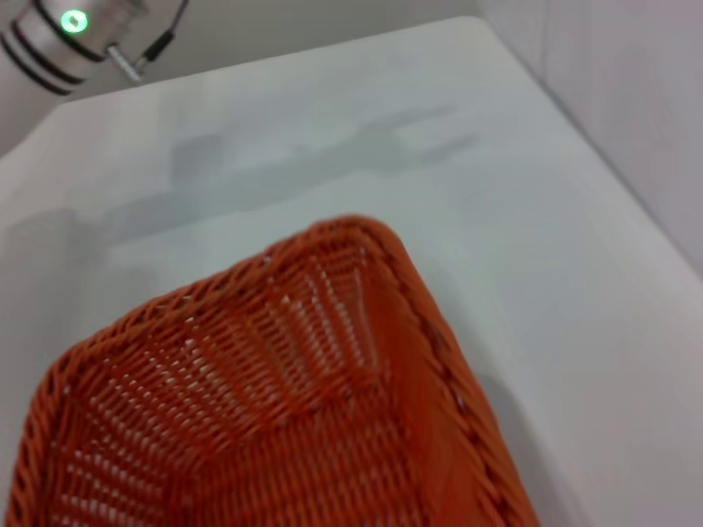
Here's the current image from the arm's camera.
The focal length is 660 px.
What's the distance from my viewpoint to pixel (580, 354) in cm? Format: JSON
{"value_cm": 41.6}
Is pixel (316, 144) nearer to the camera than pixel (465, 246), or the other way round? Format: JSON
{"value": "pixel (465, 246)"}
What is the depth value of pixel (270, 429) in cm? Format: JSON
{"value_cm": 44.2}
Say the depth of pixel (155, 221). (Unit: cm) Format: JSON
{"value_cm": 57.6}
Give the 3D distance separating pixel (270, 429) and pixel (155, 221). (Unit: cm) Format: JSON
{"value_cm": 23.1}
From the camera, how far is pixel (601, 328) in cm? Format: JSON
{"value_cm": 42.7}
